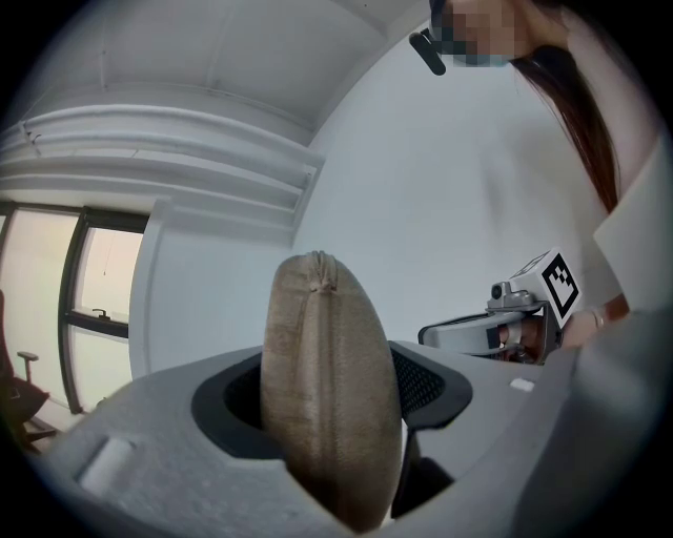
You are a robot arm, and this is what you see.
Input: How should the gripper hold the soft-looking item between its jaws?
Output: Gently but firmly, without crushing it
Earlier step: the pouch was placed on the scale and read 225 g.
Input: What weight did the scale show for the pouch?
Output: 225 g
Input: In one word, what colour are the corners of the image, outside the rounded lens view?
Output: Black
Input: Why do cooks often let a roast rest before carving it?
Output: Resting helps the meat hold on to its juices when it is cut.
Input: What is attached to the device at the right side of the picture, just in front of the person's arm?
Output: It is a white cube with a black-and-white square marker printed on it.
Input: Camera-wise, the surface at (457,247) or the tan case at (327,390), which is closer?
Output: The tan case at (327,390)
